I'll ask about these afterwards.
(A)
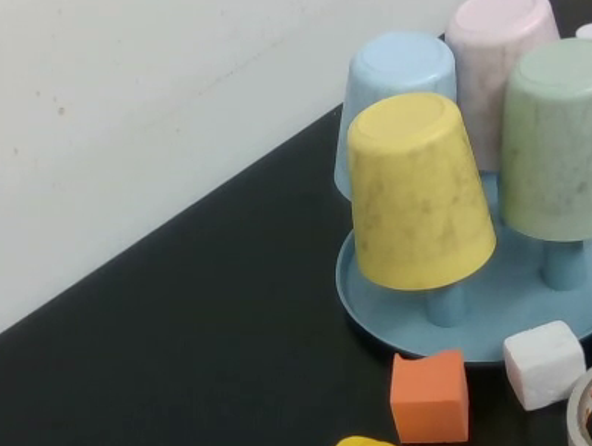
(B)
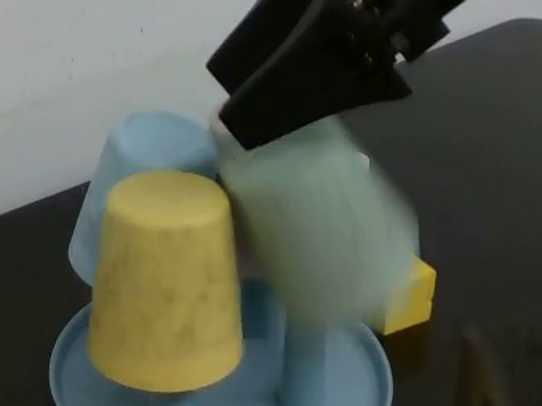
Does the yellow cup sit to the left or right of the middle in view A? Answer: right
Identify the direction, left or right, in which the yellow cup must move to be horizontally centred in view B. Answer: right
